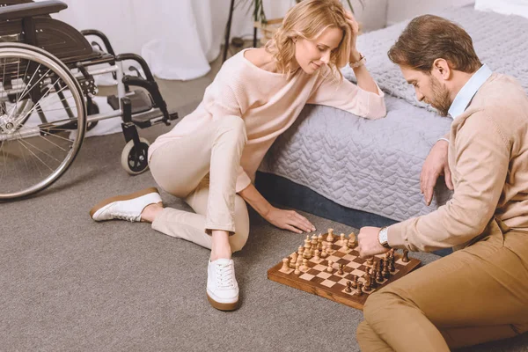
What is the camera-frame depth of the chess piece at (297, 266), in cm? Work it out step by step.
Edge pixels: (298, 257), (296, 274)
True size parallel to the image plane ~ 5.0 cm
Apparent size = sqrt((298 - 296)**2 + (274 - 257)**2) = 17 px
Focal length ~ 650 px
Distance from the camera = focal length * true size / apparent size = 650 * 5.0 / 17 = 191.2 cm
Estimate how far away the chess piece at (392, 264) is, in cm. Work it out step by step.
Edge pixels: (391, 253), (392, 272)
True size parallel to the image plane ~ 5.4 cm
Apparent size = sqrt((392 - 391)**2 + (272 - 253)**2) = 19 px
Distance from the camera = focal length * true size / apparent size = 650 * 5.4 / 19 = 184.7 cm
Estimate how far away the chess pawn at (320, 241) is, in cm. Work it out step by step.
Edge pixels: (320, 233), (320, 249)
True size parallel to the image plane ~ 5.1 cm
Apparent size = 249 - 233 = 16 px
Distance from the camera = focal length * true size / apparent size = 650 * 5.1 / 16 = 207.2 cm
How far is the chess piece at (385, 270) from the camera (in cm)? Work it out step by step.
Edge pixels: (384, 260), (386, 278)
True size parallel to the image plane ~ 5.0 cm
Apparent size = sqrt((386 - 384)**2 + (278 - 260)**2) = 18 px
Distance from the camera = focal length * true size / apparent size = 650 * 5.0 / 18 = 180.6 cm
